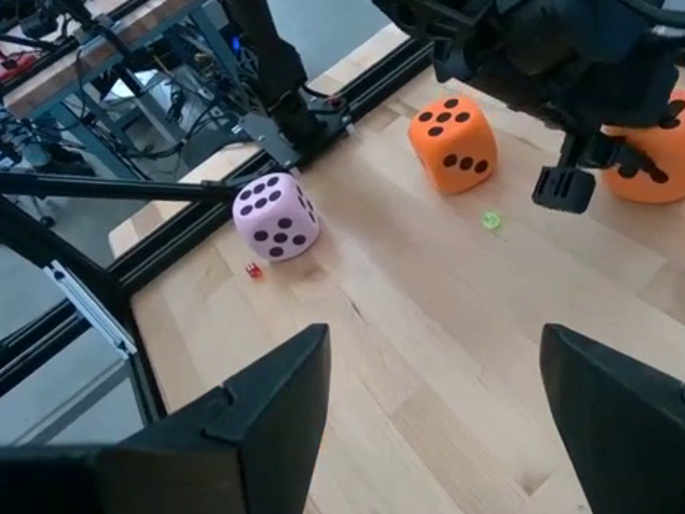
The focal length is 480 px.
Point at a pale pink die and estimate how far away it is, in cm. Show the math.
Location: (272, 208)
Opposite edges: (251, 183), (300, 253)
Span in the image = √((300 - 251)² + (253 - 183)²) = 85 px
Real span ≈ 10.4 cm
Distance from the camera = focal length · real span / span in the image = 480 · 10.4 / 85 = 58.7 cm
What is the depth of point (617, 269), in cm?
44.2
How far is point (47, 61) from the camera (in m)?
1.56
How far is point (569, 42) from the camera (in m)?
0.31
